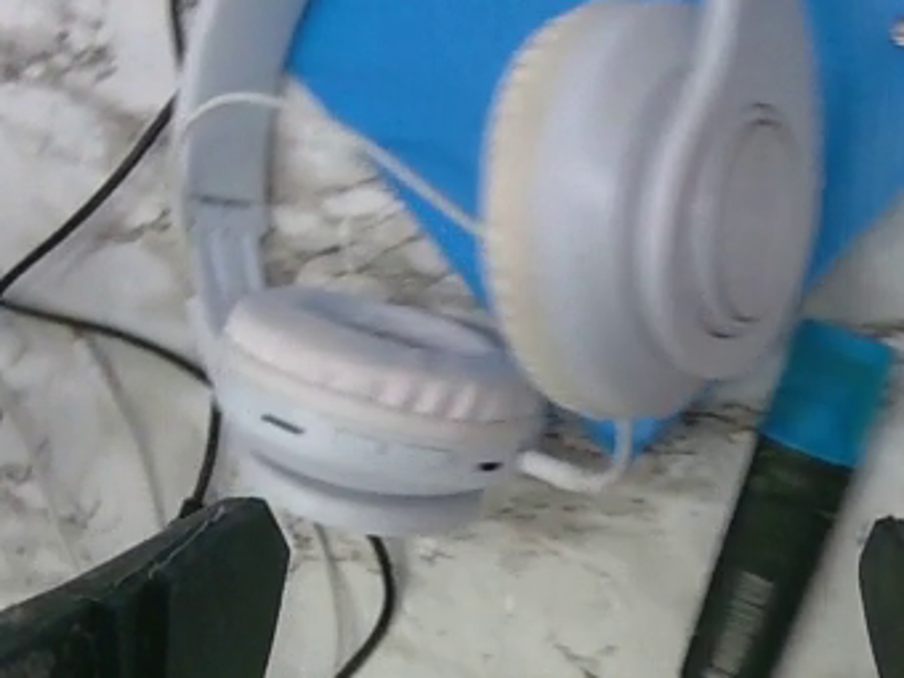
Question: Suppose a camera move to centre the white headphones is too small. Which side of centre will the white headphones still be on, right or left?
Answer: right

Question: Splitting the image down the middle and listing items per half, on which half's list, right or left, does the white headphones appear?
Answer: right

